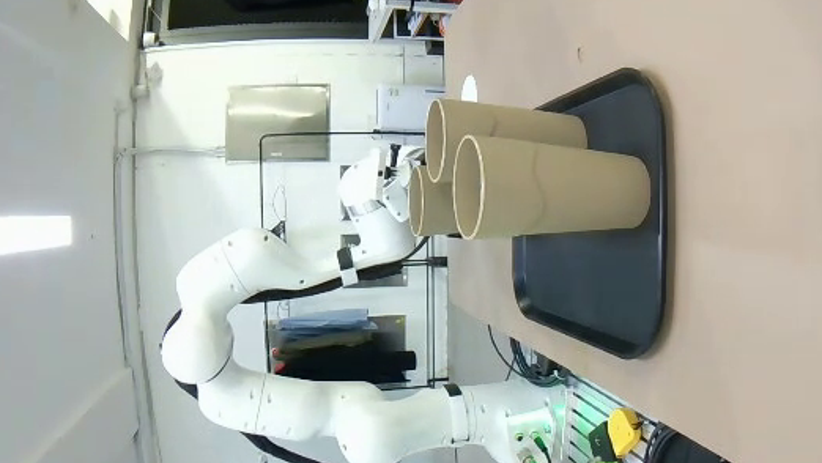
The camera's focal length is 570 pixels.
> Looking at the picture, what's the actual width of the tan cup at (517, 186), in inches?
2.7
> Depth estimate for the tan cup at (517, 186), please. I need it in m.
0.424
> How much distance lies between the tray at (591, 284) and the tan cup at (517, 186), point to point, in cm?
19.5
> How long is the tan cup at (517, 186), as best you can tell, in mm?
172
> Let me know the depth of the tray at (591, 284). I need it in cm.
57.6
